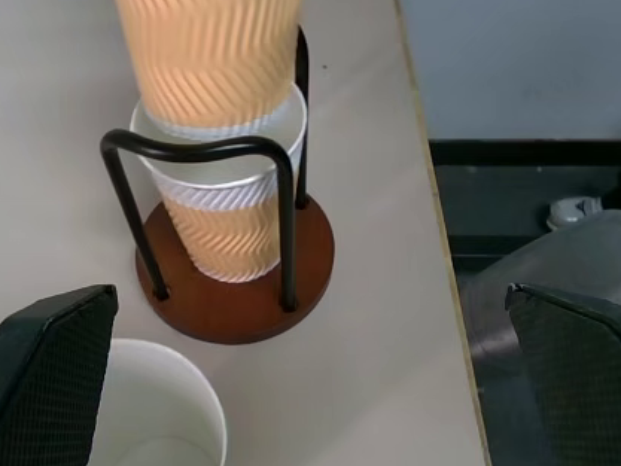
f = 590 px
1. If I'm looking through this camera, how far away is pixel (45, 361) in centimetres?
7.0
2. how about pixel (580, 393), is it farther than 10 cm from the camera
no
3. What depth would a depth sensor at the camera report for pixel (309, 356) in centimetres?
27.4
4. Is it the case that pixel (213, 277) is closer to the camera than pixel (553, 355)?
no
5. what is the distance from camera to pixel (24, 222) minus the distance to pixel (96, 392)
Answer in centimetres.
21.7
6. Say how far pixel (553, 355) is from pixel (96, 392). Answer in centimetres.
7.2
